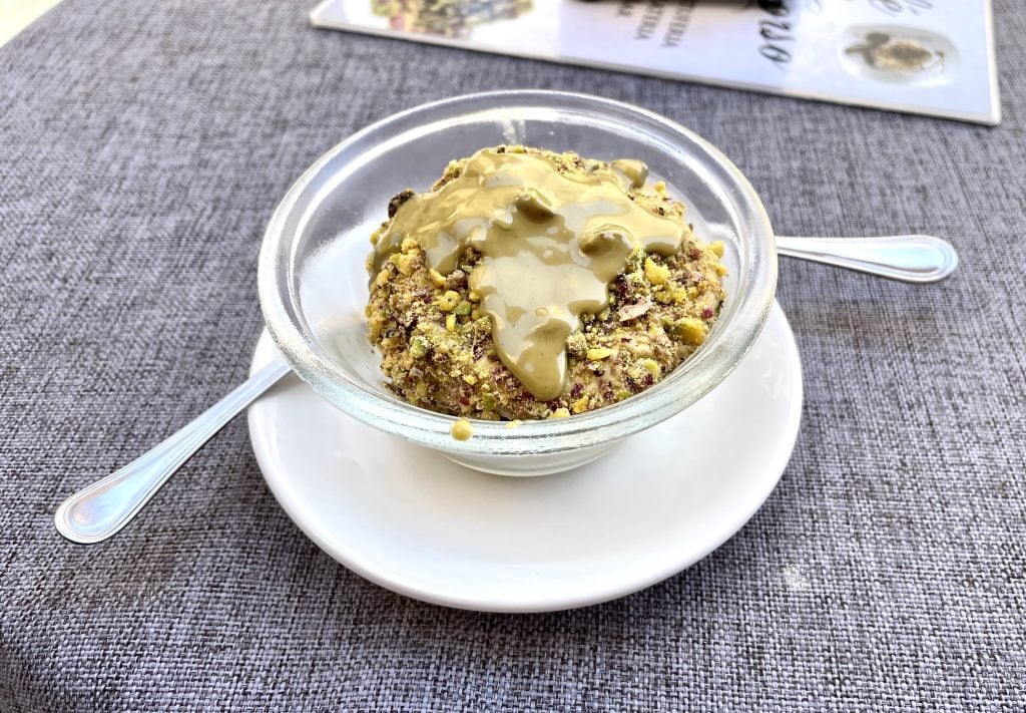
Input: need width of the pistachio sauce drizzle at (532, 248)
(Unit: centimetres)
Output: Just about 7.0 cm.
Input: What's the physical length of the clear glass bowl rim at (524, 430)? (Unit: centimetres)
Output: close to 12.0 cm
Input: How much distance lies between the clear glass bowl rim at (524, 430) and the pistachio sauce drizzle at (532, 248), point to point? (Unit: centimetres)
Output: Straight line: 4.7 cm.
Input: Quick check: width of the pistachio ice cream at (536, 285)? (Unit: centimetres)
Output: Something like 8.6 cm.
